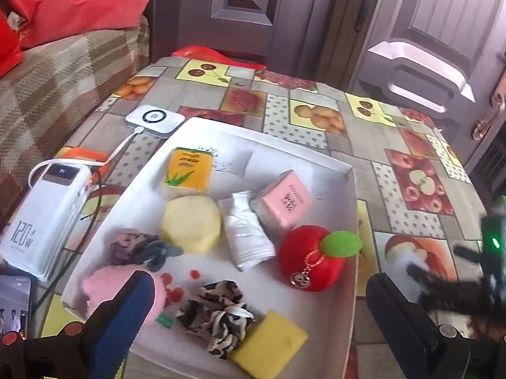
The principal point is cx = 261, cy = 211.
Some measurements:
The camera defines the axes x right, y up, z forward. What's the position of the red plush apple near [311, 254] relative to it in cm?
(4.9, -4.7, 24.4)
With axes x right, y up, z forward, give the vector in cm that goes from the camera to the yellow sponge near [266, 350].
(0.6, -12.1, 19.5)
